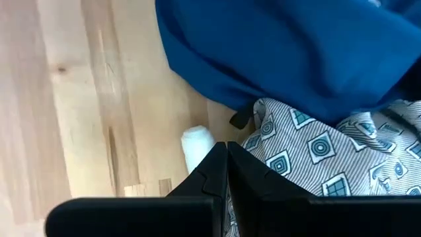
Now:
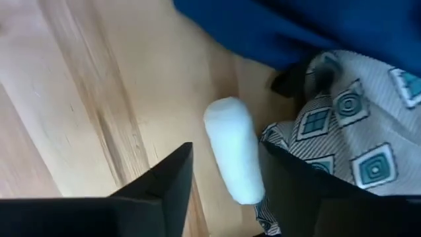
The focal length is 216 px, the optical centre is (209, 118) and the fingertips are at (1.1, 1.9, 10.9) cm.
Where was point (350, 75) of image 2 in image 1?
[268, 111]
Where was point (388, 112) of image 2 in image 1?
[286, 131]
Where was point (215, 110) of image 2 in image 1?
[189, 132]
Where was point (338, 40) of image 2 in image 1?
[264, 92]
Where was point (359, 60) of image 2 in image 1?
[274, 103]
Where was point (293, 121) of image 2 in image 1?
[242, 144]
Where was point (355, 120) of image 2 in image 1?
[269, 137]
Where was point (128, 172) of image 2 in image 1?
[121, 175]
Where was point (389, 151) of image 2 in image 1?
[286, 154]
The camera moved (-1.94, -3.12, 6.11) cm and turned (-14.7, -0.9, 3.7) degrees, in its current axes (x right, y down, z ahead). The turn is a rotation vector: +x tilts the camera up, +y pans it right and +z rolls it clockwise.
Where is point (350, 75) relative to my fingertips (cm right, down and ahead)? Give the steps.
Match in image 1: (268, 111)
Lens distortion: small
Corrected for the turn = (268, 111) rotated by (14.7, 0.9, -3.7) degrees = (272, 49)
Parallax in x = 272 − 350 = -78 px
Pixels from centre = 272 − 209 = 63 px
Depth = (focal length × move right − pixels from centre × move ahead) ÷ parallax = (216 × (-1.94) − 63 × 6.11) ÷ (-78) = (-419.04 − 384.93) ÷ (-78) = -803.97 ÷ (-78) = 10.3 cm
Right of the camera = (x − centre x) × depth ÷ focal length = (350 − 209) × 10.3 ÷ 216 = 6.7 cm
Down from the camera = (y − centre y) × depth ÷ focal length = (75 − 118) × 10.3 ÷ 216 = -2.1 cm
From the fingertips = (right, down, depth) − fingertips = (6.7, -2.1, 10.3) − (1.1, 1.9, 10.9) = (5.6, -4.0, -0.6) cm
Between the fingers? no
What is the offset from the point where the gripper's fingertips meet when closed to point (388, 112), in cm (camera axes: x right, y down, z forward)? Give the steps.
Match in image 1: (286, 131)
Lens distortion: small
Corrected for the turn = (286, 131) rotated by (14.7, 0.9, -3.7) degrees = (290, 70)
Parallax in x = 290 − 388 = -98 px
Pixels from centre = 290 − 209 = 81 px
Depth = (focal length × move right − pixels from centre × move ahead) ÷ parallax = (216 × (-1.94) − 81 × 6.11) ÷ (-98) = (-419.04 − 494.91) ÷ (-98) = -913.95 ÷ (-98) = 9.3 cm
Right of the camera = (x − centre x) × depth ÷ focal length = (388 − 209) × 9.3 ÷ 216 = 7.7 cm
Down from the camera = (y − centre y) × depth ÷ focal length = (112 − 118) × 9.3 ÷ 216 = -0.3 cm
From the fingertips = (right, down, depth) − fingertips = (7.7, -0.3, 9.3) − (1.1, 1.9, 10.9) = (6.6, -2.2, -1.6) cm
Between the fingers? no
